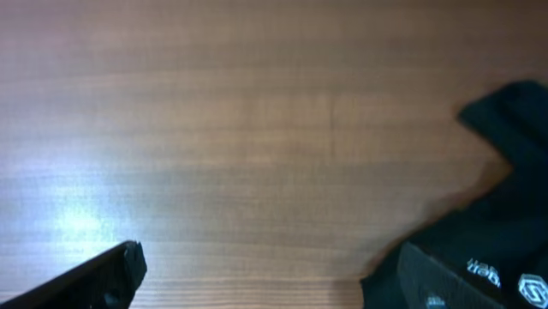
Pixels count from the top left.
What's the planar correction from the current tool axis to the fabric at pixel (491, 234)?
It's 21.4 centimetres to the right and 11.2 centimetres down in the gripper's frame.
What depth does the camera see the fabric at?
Roughly 26.8 centimetres.
